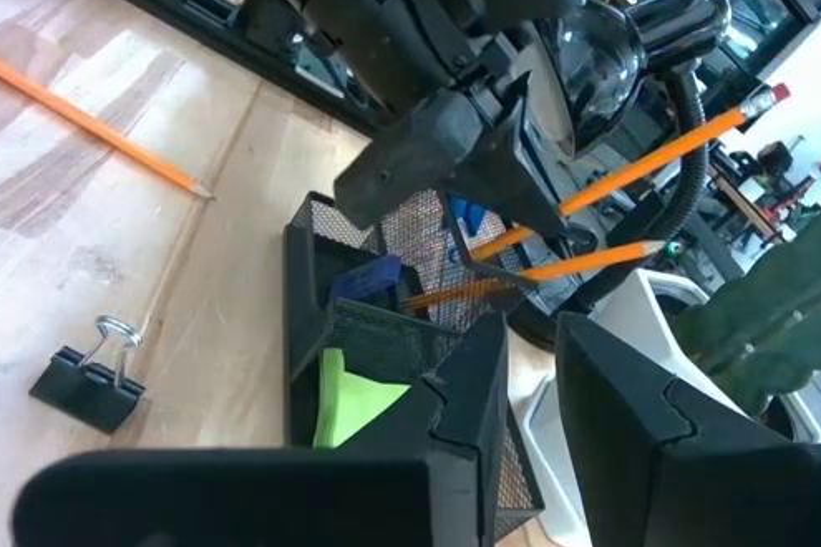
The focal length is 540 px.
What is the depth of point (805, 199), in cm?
367.9
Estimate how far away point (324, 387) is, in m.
0.258
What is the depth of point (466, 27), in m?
0.225
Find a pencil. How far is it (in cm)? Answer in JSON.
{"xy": [12, 77], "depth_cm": 29.7}
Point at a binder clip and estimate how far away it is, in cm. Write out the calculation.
Location: (88, 390)
Edges: (61, 350), (141, 394)
Apparent span = sqrt((141 - 61)^2 + (394 - 350)^2) = 91 px
Actual span ≈ 3.2 cm
Distance = focal length * actual span / apparent span = 540 * 3.2 / 91 = 19.0 cm
